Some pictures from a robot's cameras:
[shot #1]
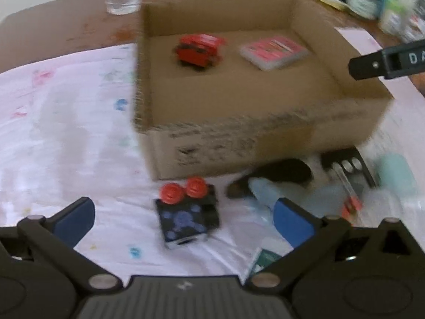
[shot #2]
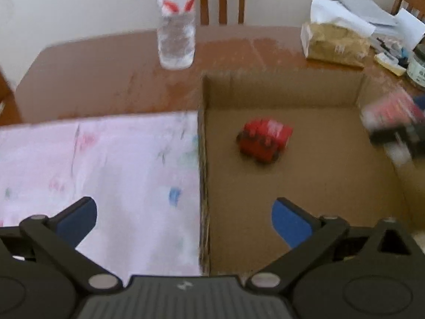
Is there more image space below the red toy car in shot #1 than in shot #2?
Yes
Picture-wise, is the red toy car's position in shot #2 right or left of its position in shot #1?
Right
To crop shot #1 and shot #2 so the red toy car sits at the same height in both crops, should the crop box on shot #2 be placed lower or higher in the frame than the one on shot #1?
Lower
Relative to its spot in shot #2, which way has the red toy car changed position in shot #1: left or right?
Left
